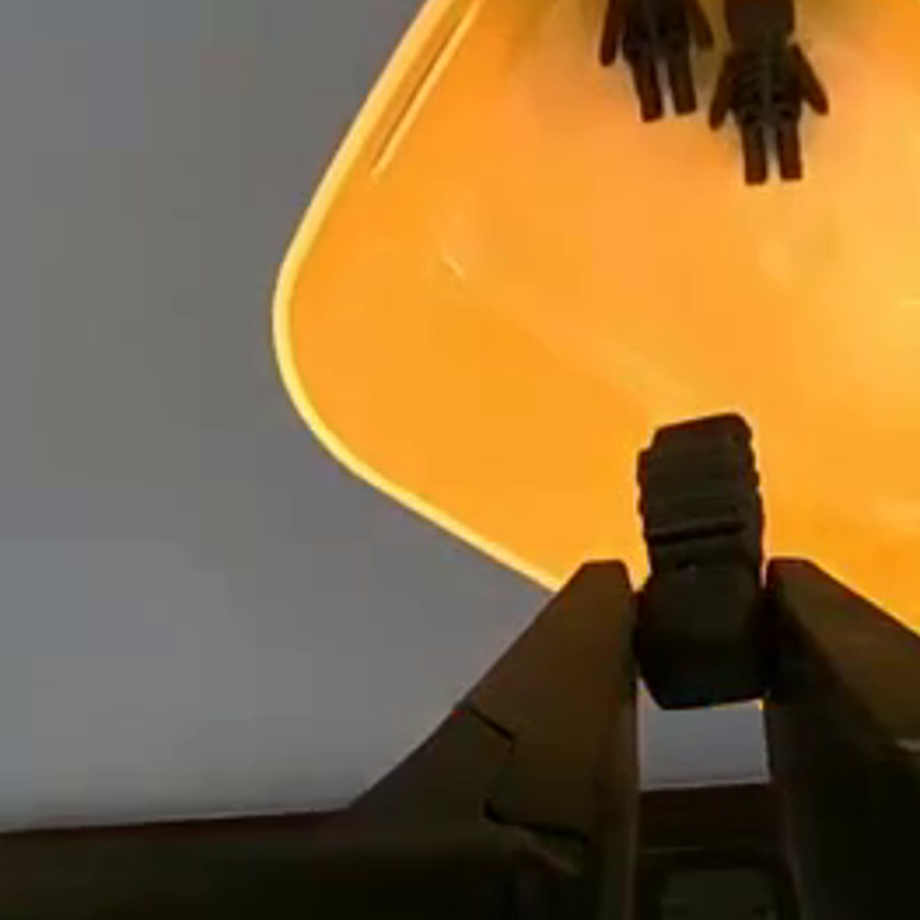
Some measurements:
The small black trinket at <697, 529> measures 1.1 centimetres across.
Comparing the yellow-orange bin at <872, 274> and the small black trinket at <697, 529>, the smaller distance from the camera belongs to the small black trinket.
